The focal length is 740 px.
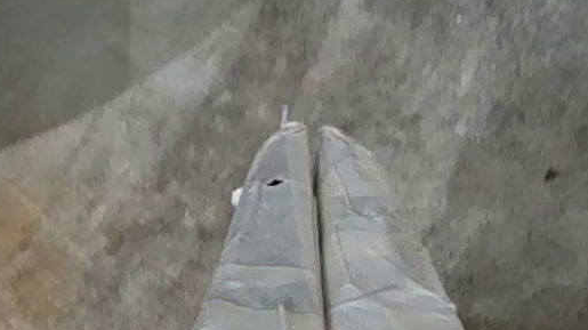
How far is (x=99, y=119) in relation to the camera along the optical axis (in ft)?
2.164

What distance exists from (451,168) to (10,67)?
0.413 metres

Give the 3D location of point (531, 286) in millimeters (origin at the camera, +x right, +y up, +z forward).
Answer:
(203, -106, 648)

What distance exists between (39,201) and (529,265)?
43.3 cm

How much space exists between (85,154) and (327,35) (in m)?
0.248

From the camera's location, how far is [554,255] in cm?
65.6

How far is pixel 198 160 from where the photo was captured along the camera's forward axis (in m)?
0.656

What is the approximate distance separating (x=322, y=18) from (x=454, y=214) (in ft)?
0.713

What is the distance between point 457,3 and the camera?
710 mm

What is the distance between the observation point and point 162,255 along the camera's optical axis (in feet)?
2.073

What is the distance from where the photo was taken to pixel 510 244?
2.150 ft

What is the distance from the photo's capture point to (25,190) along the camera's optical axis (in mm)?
639

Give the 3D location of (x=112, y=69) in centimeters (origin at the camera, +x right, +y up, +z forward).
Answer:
(-17.0, 8.8, 67.2)

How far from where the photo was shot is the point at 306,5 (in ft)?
2.298

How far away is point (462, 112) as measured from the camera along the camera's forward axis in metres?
0.683

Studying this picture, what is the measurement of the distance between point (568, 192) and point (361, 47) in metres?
0.226

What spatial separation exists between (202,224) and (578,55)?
1.249 ft

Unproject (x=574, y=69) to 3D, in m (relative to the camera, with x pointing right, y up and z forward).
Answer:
(0.256, 0.087, 0.701)
